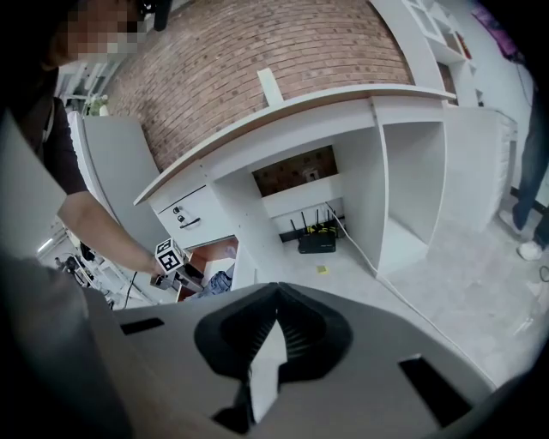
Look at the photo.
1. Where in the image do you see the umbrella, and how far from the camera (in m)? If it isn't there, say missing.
missing
